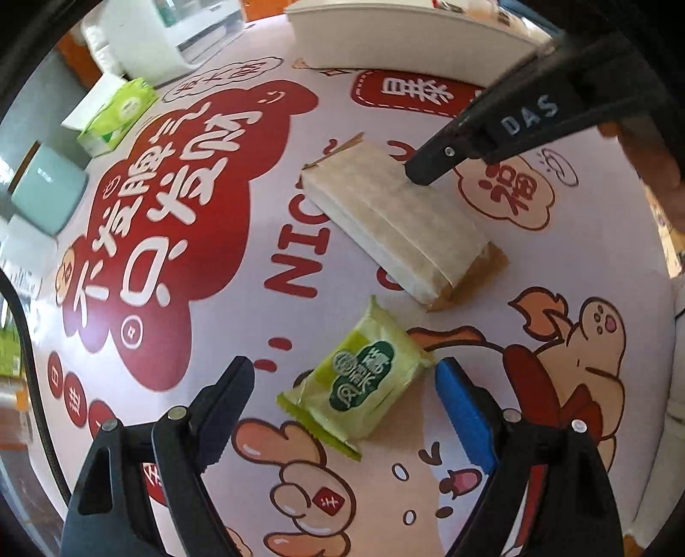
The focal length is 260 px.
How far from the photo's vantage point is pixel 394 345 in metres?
0.112

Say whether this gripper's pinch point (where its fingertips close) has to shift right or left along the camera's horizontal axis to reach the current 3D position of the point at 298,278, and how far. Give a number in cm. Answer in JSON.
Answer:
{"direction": "left", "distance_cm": 2.4}

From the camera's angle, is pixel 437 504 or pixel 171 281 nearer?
pixel 437 504

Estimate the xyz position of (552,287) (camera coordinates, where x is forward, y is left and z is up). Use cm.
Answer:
(12.7, -13.3, 0.2)

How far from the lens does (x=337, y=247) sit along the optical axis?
0.148 meters

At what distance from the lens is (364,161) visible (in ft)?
0.486

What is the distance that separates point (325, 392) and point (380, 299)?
0.181 ft

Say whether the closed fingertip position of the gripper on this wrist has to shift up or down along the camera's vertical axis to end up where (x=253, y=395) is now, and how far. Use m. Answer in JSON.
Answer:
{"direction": "down", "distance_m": 0.022}

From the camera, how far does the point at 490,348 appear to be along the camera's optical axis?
12.2cm

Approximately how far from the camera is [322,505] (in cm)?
10.6

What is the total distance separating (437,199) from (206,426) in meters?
0.151

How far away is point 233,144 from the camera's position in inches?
7.45

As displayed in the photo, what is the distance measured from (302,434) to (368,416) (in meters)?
0.040

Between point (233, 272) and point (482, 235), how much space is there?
0.146m

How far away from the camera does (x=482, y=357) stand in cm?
12.1

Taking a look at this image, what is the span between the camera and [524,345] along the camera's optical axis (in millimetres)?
120

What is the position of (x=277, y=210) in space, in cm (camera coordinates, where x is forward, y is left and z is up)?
(16.1, 4.1, 5.2)

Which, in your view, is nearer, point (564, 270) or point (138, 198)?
point (564, 270)

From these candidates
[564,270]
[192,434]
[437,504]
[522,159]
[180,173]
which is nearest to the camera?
[192,434]

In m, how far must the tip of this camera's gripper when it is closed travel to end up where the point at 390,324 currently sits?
0.033

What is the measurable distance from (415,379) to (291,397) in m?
0.061

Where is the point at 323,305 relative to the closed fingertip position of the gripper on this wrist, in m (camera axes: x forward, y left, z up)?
(0.009, 0.009, 0.027)

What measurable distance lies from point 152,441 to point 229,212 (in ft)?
0.496

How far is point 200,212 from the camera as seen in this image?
170mm

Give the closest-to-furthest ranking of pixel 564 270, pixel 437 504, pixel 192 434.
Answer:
1. pixel 192 434
2. pixel 437 504
3. pixel 564 270

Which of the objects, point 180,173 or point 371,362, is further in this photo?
point 180,173

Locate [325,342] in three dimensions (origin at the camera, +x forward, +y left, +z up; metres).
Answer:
(0.133, 0.008, -0.027)
